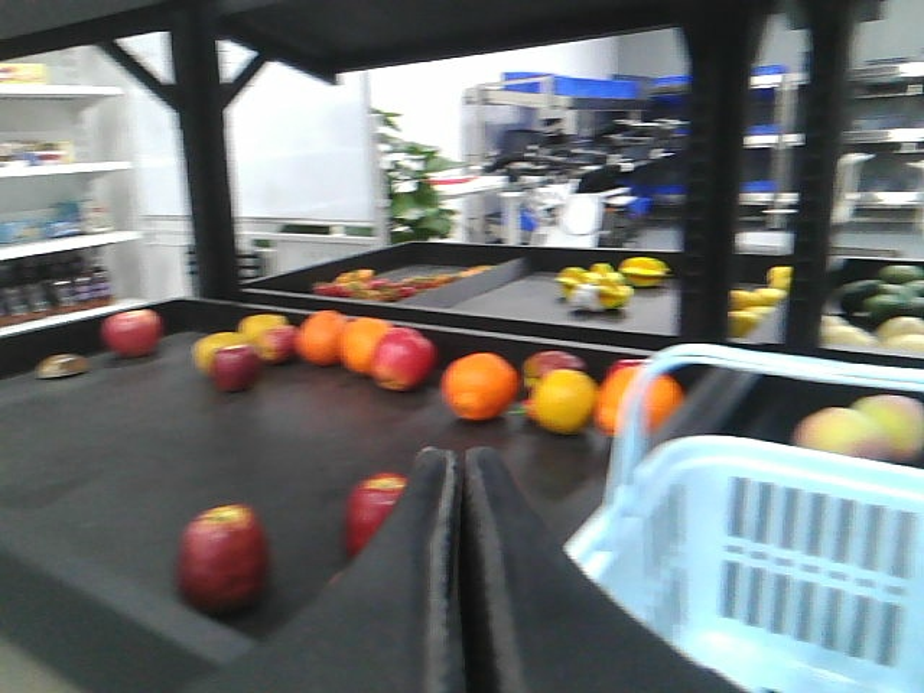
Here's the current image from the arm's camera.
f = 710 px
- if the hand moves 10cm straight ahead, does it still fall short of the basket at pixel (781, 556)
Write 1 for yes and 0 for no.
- 1
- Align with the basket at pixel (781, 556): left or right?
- right
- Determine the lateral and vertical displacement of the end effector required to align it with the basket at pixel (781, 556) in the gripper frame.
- right: 22.2cm; down: 25.0cm
